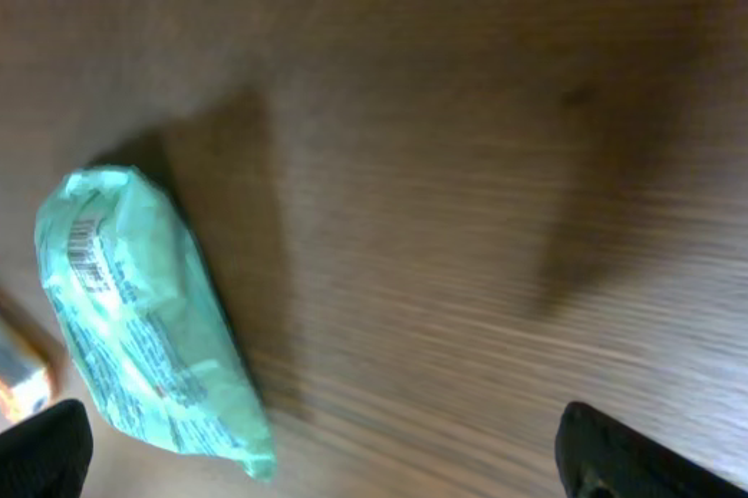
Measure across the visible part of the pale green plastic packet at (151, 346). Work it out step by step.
True size ~ 10.3 cm
Endpoints: (81, 171), (195, 454)
Size in pixels = sqrt((195 - 81)**2 + (454 - 171)**2) = 305 px
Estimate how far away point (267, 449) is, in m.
0.176
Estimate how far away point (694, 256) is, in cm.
9.0
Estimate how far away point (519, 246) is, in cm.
10.6
